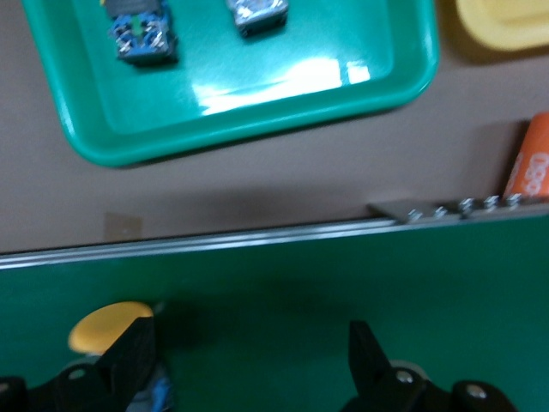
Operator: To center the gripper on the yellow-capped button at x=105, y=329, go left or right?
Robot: left
